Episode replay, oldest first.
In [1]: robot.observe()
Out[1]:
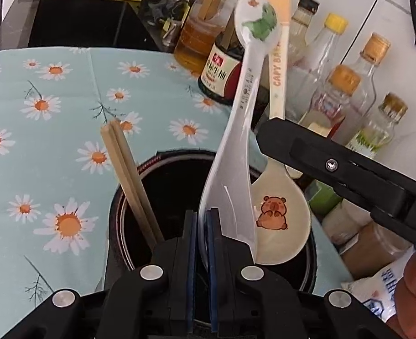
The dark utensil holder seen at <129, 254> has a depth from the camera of 10.6 cm.
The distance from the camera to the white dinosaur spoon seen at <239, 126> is 13.3 cm.
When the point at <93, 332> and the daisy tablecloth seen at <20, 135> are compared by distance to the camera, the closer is the point at <93, 332>.
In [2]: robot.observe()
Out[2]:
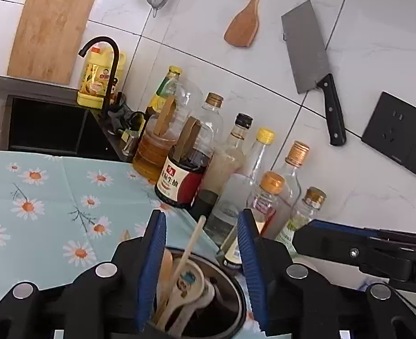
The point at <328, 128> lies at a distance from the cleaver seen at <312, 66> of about 12.2 cm.
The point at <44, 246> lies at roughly 36.6 cm from the camera.
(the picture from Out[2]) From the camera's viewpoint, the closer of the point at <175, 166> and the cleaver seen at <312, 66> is the cleaver seen at <312, 66>.
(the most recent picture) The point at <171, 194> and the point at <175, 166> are 6.3 cm apart.
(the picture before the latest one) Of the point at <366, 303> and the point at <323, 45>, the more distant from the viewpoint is the point at <323, 45>.
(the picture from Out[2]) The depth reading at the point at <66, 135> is 97.1 cm.
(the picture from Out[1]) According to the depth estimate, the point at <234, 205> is 13.5 cm from the camera.
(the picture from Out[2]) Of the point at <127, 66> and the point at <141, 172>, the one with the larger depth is the point at <127, 66>.
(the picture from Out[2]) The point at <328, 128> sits 44.4 cm from the camera.
